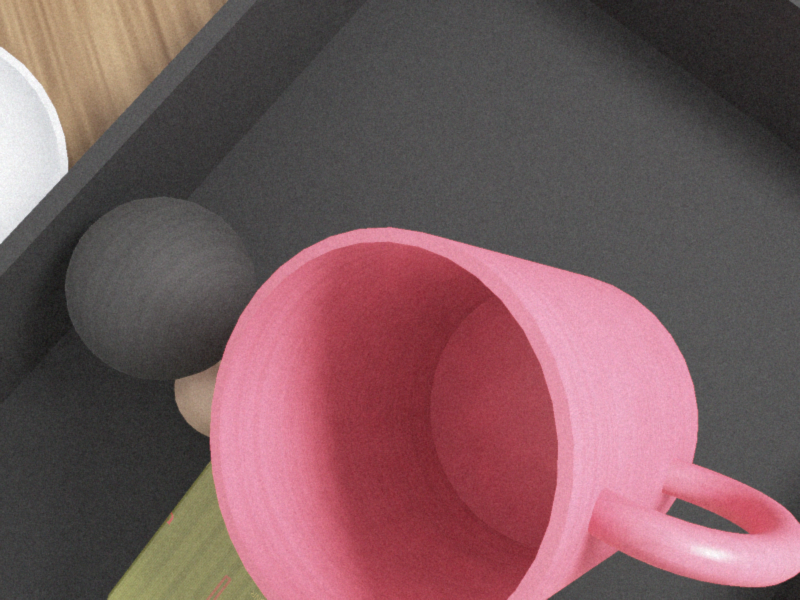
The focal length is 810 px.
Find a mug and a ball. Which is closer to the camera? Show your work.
Mug: at (452, 432), depth ~ 27.5 cm
Ball: at (159, 287), depth ~ 24.9 cm
Comparison: 24.9 < 27.5
Closer to the camera: ball
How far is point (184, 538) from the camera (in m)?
0.242
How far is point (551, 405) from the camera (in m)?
0.257
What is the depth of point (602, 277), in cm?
33.8
